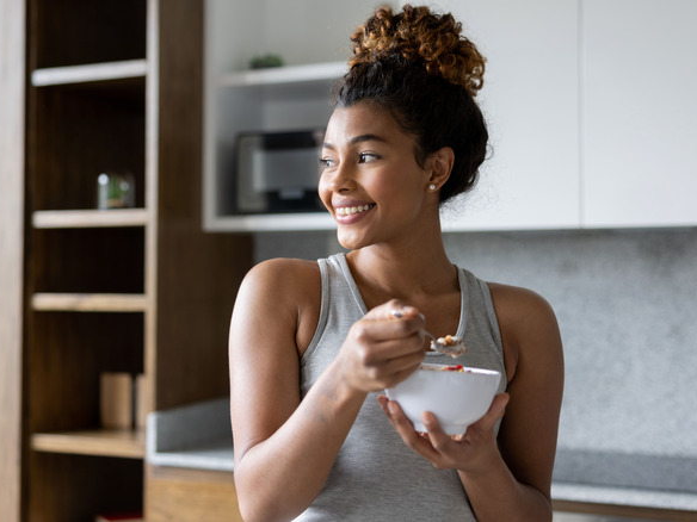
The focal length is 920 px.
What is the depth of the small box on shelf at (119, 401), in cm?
245.7
